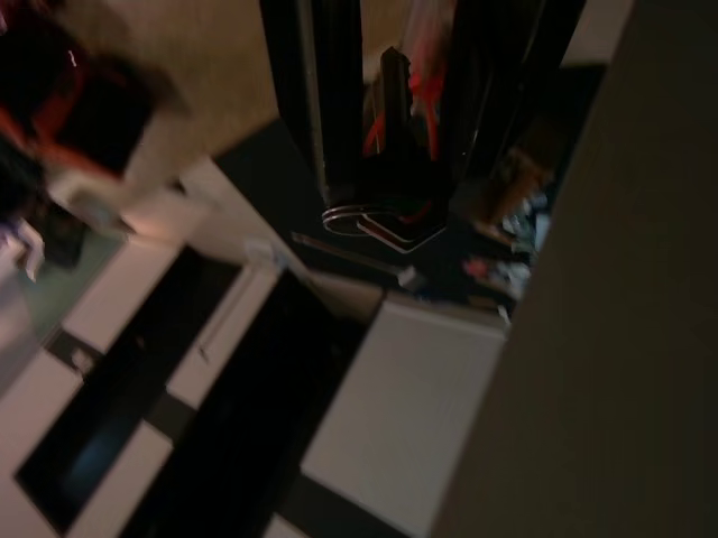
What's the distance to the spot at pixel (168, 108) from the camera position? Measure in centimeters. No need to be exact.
43 cm.
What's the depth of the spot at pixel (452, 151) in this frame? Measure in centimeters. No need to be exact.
8 cm.
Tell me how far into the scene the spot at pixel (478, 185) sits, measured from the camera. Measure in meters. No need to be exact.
0.08 m.
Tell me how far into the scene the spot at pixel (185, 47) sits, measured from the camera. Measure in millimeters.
346 mm.
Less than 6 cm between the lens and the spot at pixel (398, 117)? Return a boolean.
False
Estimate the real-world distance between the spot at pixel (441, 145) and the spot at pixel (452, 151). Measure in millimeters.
5 mm.
